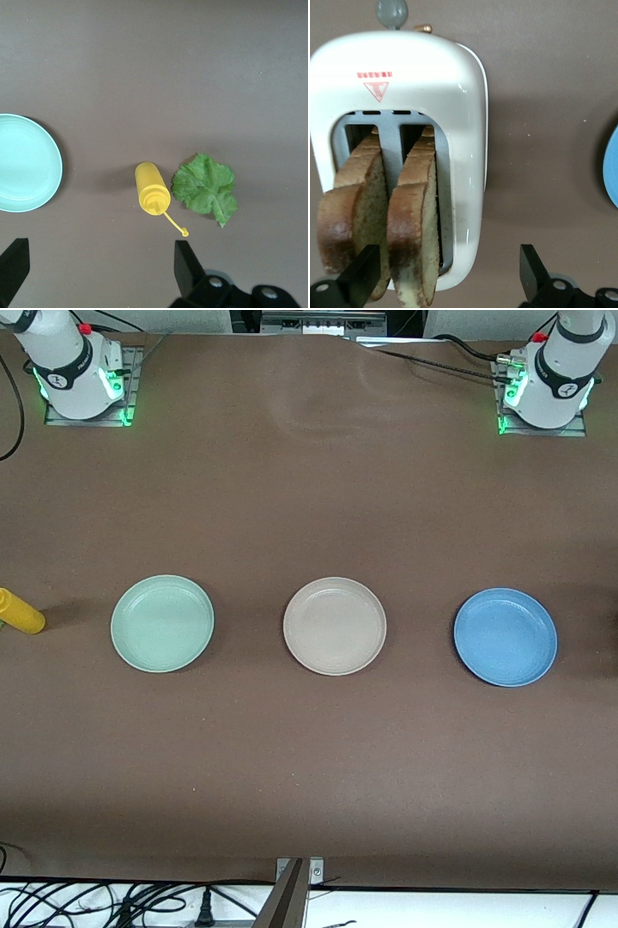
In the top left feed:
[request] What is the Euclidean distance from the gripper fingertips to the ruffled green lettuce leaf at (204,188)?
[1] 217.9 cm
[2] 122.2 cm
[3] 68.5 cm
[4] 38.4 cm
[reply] 4
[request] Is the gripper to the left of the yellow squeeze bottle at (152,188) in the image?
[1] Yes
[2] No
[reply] 1
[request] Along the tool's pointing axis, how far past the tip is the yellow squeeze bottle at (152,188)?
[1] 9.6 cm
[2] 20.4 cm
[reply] 2
